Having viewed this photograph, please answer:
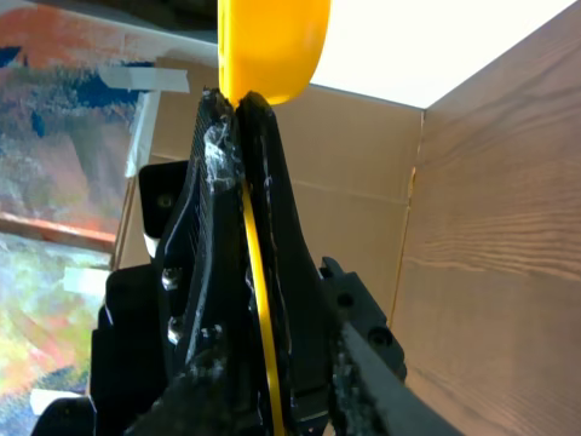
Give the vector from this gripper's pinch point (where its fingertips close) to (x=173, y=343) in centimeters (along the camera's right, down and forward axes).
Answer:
(-2.8, 0.2, 1.8)

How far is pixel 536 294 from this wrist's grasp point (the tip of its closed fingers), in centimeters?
48.5

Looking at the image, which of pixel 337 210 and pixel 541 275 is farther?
pixel 337 210

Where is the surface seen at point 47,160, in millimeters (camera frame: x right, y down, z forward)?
(-509, -121, 788)

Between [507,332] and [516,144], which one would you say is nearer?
[507,332]

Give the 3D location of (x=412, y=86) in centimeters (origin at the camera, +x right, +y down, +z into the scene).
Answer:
(24.2, -26.3, 80.0)

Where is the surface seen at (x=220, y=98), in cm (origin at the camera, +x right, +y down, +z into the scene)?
(-1.5, -2.6, 8.6)

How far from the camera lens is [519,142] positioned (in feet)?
1.827

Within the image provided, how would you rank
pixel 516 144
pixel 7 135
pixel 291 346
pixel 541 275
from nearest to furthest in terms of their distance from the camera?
pixel 291 346 → pixel 541 275 → pixel 516 144 → pixel 7 135

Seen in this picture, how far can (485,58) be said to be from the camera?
0.662 meters

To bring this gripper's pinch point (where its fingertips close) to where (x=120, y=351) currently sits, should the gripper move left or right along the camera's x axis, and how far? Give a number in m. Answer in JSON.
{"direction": "left", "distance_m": 0.052}

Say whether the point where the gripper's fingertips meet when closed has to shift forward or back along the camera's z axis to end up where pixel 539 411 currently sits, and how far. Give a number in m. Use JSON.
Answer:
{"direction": "forward", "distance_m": 0.346}

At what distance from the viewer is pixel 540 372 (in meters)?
0.449

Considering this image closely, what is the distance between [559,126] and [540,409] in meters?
0.327

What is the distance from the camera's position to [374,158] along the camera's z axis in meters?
0.871

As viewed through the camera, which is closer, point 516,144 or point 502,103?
point 516,144

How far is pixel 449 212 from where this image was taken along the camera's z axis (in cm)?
70.6

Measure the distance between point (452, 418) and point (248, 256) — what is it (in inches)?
24.29

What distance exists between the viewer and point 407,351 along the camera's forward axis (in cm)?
75.5

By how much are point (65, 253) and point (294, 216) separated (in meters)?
0.834

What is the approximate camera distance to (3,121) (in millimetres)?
783

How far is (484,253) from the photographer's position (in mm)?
586

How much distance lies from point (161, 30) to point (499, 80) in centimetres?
66.5

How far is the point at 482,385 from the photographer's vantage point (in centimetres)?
53.5

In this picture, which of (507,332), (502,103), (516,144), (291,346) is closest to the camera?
(291,346)

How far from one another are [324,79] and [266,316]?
0.816 metres

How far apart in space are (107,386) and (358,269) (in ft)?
2.476
